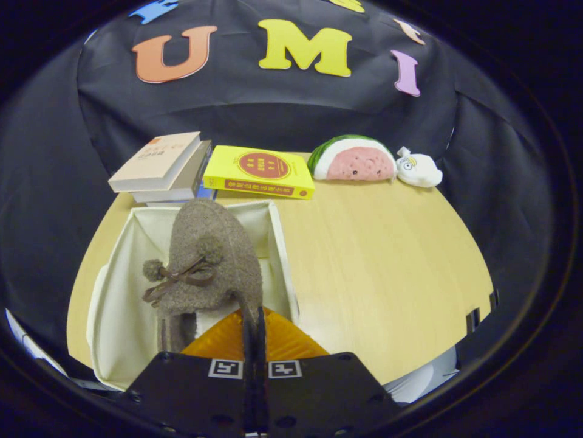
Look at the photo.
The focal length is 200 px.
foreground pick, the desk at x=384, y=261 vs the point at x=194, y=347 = point at x=194, y=347
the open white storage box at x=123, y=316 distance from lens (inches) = 5.1
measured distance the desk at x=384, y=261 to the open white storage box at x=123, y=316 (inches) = 17.8
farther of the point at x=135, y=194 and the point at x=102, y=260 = point at x=135, y=194
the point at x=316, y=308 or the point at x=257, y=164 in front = point at x=316, y=308
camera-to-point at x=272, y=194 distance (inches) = 18.4
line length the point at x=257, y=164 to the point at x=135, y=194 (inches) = 12.3
